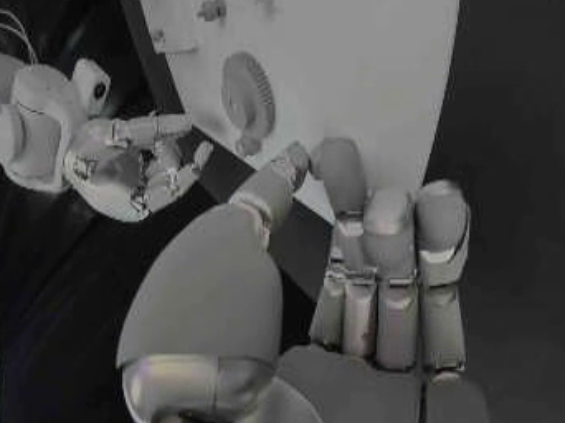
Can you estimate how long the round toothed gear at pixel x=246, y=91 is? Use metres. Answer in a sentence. At its longest, the round toothed gear at pixel x=246, y=91 measures roughly 0.076 m.
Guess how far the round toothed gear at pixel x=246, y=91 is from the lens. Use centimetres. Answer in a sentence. From the viewpoint of this photo, the round toothed gear at pixel x=246, y=91 is 15.7 cm away.
